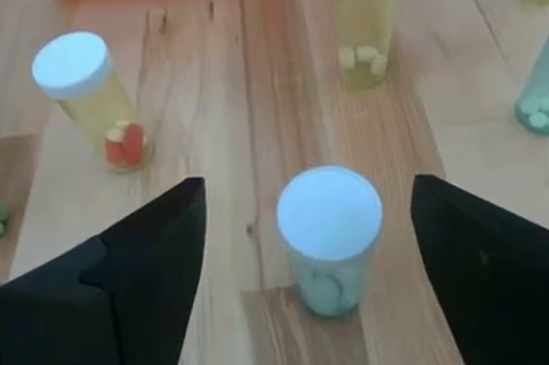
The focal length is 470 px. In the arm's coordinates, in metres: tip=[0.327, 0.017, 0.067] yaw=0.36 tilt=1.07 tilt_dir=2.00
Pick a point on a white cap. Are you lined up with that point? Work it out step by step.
White cap: pixel (330, 212)
Spot straight below the gripper: (316, 216)
Gap right in the picture ≈ 0.004 m
Gap up in the picture ≈ 0.001 m
Picture right, in the arm's axes = (cos(yaw), sin(yaw)) = (cos(0.36), sin(0.36)) = (0.936, 0.352)
Picture up, in the arm's axes = (-sin(yaw), cos(yaw)) = (-0.352, 0.936)
Move = gap right · picture right + gap up · picture up = 0.004 · (0.936, 0.352) + 0.001 · (-0.352, 0.936) = (0.003, 0.002) m
New position = tip + move = (0.327, 0.017) + (0.003, 0.002) = (0.330, 0.019) m
Distance to move = √(0.003² + 0.002²) = 0.004 m
Lined up (within 0.02 m)? 0.004 < 0.02, so yes
